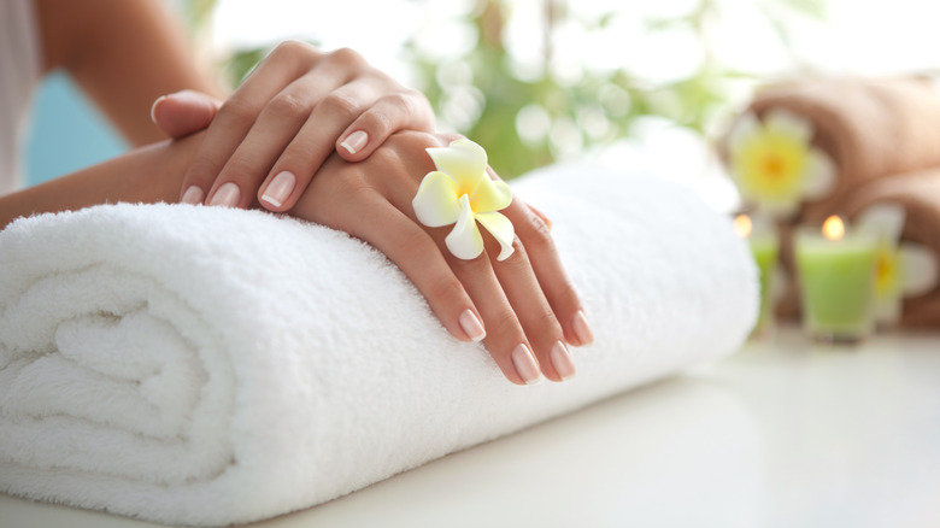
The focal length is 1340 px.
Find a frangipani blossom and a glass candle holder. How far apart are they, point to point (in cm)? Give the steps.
Frangipani blossom: pixel (465, 200), depth ≈ 57.4 cm
Glass candle holder: pixel (836, 281), depth ≈ 86.6 cm
Gap across the image ≈ 24.1 cm
Depth gap = 86.6 - 57.4 = 29.2 cm
Total distance = sqrt(gap across the image^2 + depth gap^2) = sqrt(24.1^2 + 29.2^2) = 37.9 cm
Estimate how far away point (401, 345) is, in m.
0.552
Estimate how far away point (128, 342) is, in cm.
52.9
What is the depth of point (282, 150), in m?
0.612
